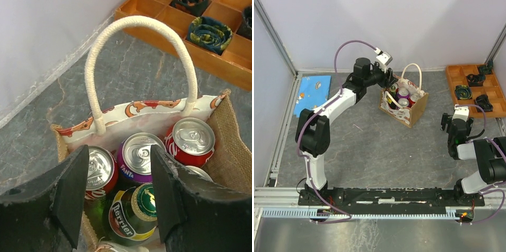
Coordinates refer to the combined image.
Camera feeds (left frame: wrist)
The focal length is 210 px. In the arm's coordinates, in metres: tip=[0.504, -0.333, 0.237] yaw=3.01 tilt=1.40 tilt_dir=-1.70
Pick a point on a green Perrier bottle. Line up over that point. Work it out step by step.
Green Perrier bottle: pixel (136, 212)
Spot straight below the gripper: (120, 188)
Offset right in the picture ≈ 0.013 m
Offset up in the picture ≈ -0.038 m
Picture right, in the arm's axes = (cos(yaw), sin(yaw)) = (cos(3.01), sin(3.01)) = (-0.991, 0.131)
Picture up, in the arm's axes = (-sin(yaw), cos(yaw)) = (-0.131, -0.991)
Move = offset right * picture right + offset up * picture up = 0.013 * (-0.991, 0.131) + (-0.038) * (-0.131, -0.991) = (-0.008, 0.039) m
Goal = tip + move = (0.504, -0.333) + (-0.008, 0.039) = (0.496, -0.294) m
Distance to move = sqrt((-0.008)^2 + 0.039^2) = 0.040 m
Lined up to begin with (within 0.02 m)? 0.040 >= 0.02, so no
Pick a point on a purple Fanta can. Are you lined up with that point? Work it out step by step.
Purple Fanta can: pixel (144, 153)
Spot straight below the gripper: (120, 188)
Offset right in the picture ≈ 0.030 m
Offset up in the picture ≈ 0.036 m
Picture right, in the arm's axes = (cos(yaw), sin(yaw)) = (cos(3.01), sin(3.01)) = (-0.991, 0.131)
Picture up, in the arm's axes = (-sin(yaw), cos(yaw)) = (-0.131, -0.991)
Move = offset right * picture right + offset up * picture up = 0.030 * (-0.991, 0.131) + 0.036 * (-0.131, -0.991) = (-0.034, -0.032) m
Goal = tip + move = (0.504, -0.333) + (-0.034, -0.032) = (0.470, -0.365) m
Distance to move = sqrt((-0.034)^2 + (-0.032)^2) = 0.047 m
Lined up (within 0.02 m)? 0.047 >= 0.02, so no
